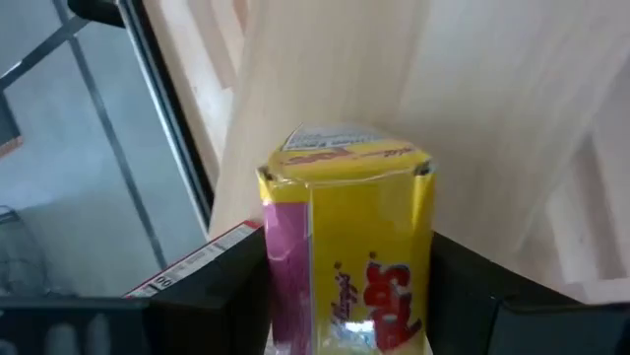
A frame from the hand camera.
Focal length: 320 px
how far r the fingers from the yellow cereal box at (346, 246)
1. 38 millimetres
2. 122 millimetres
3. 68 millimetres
1. 38 millimetres
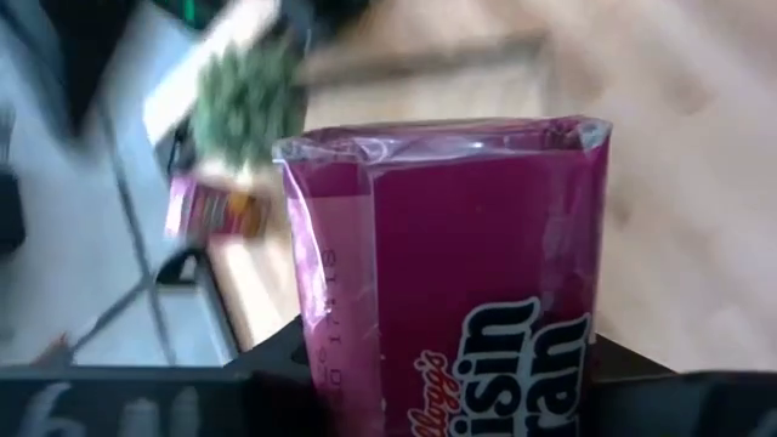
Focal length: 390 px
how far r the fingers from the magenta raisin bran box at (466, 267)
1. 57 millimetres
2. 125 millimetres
1. 57 millimetres
